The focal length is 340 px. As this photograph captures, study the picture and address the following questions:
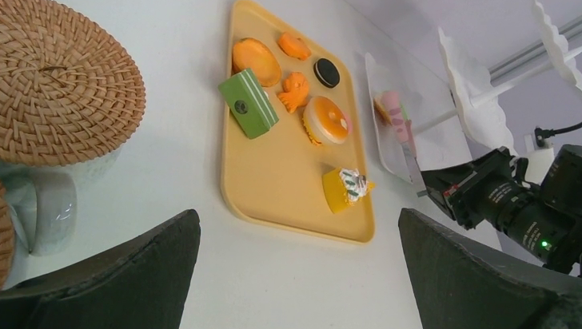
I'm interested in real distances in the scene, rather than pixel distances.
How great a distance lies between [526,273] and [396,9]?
786mm

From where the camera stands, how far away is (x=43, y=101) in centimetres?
17.0

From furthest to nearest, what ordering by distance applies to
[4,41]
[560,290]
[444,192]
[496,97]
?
[496,97] → [444,192] → [4,41] → [560,290]

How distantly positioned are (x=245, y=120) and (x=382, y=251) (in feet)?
0.823

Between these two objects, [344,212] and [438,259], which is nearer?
[438,259]

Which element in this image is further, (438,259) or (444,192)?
(444,192)

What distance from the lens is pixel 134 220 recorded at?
0.869ft

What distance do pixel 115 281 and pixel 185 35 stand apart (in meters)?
0.350

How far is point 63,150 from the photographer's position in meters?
0.167

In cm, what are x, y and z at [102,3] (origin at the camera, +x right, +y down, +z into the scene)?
(-17.5, -15.0, 32.8)

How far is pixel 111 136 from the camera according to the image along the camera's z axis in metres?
0.185

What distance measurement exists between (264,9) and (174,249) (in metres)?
0.435

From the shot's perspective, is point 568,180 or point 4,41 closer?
point 4,41

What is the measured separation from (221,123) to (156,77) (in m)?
0.075

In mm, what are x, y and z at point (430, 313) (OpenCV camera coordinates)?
(47, 51, 113)

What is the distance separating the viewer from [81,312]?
7.0 cm

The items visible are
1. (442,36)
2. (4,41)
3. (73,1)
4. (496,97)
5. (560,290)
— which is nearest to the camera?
(560,290)

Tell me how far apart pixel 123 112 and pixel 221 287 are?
0.164m

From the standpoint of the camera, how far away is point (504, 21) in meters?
0.783

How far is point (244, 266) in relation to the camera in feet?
1.014

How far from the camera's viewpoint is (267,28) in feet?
1.587

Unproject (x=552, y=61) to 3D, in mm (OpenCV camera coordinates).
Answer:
(333, -132, 425)

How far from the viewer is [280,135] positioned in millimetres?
412
